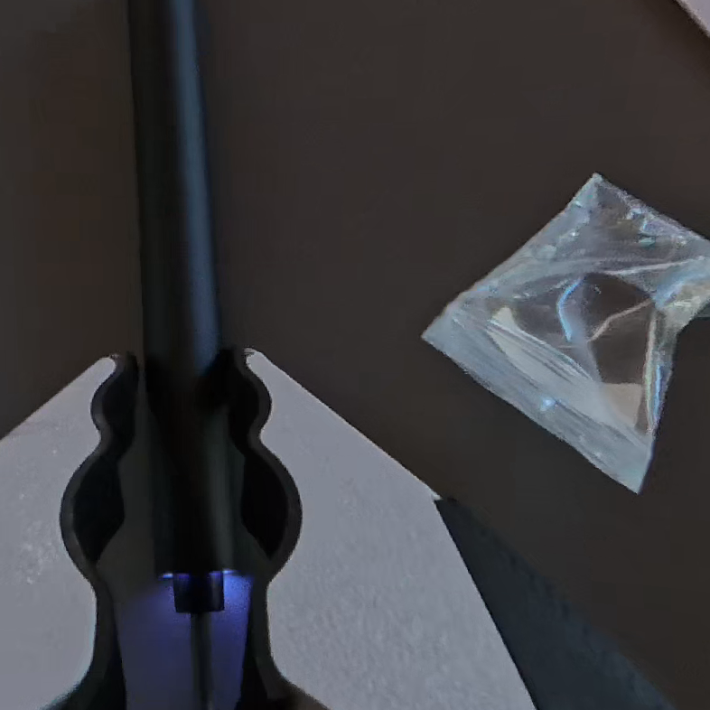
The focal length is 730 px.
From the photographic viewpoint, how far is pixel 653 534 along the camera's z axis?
5.65 inches

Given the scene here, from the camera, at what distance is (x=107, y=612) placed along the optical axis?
7.3 centimetres

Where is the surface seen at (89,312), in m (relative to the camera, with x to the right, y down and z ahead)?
(-0.061, -0.009, 0.159)

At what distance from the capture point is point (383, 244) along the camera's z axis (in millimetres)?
162

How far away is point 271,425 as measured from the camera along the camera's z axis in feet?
0.358

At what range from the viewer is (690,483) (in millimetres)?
146

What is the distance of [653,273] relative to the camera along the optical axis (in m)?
0.140

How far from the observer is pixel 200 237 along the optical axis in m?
0.153

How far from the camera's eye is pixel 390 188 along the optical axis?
0.166 metres

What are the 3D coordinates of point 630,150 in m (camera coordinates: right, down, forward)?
(0.051, -0.039, 0.166)

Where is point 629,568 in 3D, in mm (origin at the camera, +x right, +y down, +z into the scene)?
(47, 39, 142)

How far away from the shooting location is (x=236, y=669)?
0.445 ft
